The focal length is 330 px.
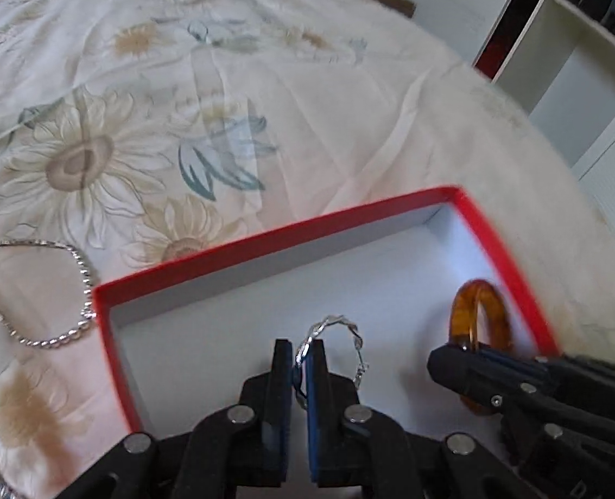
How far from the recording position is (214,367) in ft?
0.440

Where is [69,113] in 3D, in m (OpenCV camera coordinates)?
(-0.183, -0.108, 0.194)

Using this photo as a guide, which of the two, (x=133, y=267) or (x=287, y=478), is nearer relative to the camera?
(x=287, y=478)

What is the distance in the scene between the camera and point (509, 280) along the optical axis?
0.580ft

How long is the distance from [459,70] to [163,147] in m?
0.436

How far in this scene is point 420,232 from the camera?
0.211 meters

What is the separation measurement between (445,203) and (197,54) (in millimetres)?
260

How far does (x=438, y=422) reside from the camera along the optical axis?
14.7 cm

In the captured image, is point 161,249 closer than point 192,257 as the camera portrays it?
No

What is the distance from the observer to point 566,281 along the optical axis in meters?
0.220

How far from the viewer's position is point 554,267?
22.4 cm

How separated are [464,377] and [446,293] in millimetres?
77

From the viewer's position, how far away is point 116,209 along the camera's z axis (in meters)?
0.163

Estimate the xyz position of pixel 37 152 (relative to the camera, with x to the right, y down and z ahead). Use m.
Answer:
(-0.187, -0.070, 0.168)

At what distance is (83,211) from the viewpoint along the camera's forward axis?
158 millimetres

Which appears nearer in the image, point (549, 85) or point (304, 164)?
point (304, 164)

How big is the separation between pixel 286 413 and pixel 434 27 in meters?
1.721

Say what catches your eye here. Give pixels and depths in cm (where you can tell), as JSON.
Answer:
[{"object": "red box", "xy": [283, 236], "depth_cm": 13.8}, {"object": "twisted silver bracelet", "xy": [338, 320]}, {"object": "silver chain necklace", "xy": [4, 316]}]
